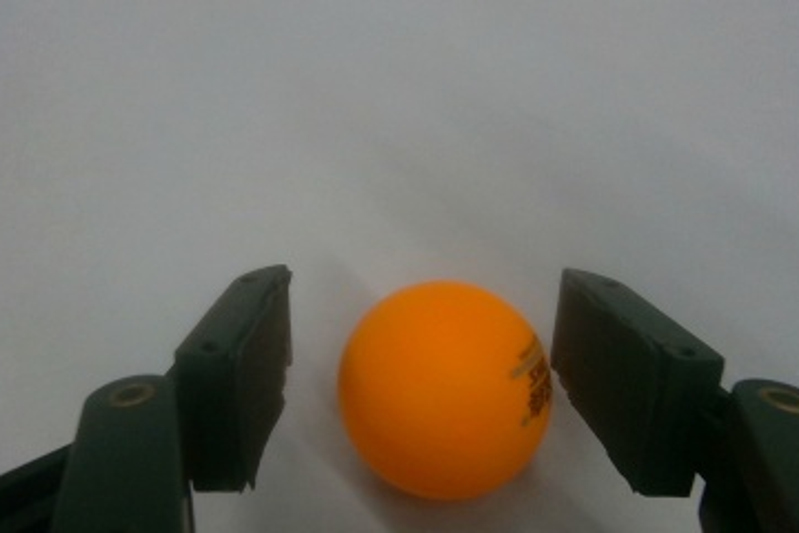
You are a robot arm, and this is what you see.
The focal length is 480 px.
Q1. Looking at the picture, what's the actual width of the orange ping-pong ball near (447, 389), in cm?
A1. 3.8

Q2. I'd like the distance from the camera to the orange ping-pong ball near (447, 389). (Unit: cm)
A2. 8.2

